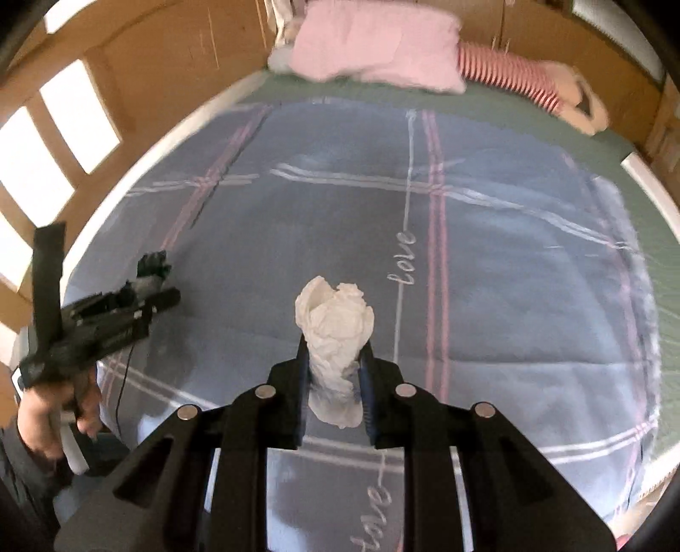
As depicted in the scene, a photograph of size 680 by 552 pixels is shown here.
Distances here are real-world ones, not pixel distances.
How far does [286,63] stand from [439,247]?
76.4cm

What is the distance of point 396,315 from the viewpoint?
0.23m

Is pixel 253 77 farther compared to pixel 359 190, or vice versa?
pixel 253 77

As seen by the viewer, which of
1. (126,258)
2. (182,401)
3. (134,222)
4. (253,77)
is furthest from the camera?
(253,77)

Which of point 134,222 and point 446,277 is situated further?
point 134,222

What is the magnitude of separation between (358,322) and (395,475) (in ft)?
0.51

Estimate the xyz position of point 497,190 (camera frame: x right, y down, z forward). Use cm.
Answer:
(23.0, -12.2, 30.8)

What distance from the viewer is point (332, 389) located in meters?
0.11

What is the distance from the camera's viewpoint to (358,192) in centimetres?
31.4

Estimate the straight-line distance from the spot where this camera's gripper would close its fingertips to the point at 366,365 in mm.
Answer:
37

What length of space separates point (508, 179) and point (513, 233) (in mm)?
120

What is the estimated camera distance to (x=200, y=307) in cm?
24.7

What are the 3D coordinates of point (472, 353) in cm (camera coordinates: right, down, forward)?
(12.2, 7.0, 20.4)

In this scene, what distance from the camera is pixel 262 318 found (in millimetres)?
237

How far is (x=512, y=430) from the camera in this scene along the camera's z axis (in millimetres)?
51

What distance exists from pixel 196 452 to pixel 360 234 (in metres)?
0.26

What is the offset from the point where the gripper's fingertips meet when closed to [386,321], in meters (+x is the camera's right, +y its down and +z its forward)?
(0.043, 0.004, 0.099)

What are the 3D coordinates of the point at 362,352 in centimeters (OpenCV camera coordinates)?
(1.1, 3.2, 10.4)

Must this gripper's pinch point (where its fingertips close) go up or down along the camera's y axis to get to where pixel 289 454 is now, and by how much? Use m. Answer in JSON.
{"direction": "down", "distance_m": 0.109}

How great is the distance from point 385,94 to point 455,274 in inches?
19.56

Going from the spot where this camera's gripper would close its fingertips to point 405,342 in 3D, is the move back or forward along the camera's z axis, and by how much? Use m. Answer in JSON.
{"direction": "forward", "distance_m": 0.087}

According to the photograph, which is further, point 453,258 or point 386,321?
point 453,258

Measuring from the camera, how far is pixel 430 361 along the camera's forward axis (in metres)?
0.21

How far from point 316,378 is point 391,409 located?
0.05m

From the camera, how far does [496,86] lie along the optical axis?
0.57m

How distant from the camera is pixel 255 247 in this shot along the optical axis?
281 millimetres

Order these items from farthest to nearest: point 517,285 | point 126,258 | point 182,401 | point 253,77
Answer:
point 253,77
point 126,258
point 517,285
point 182,401
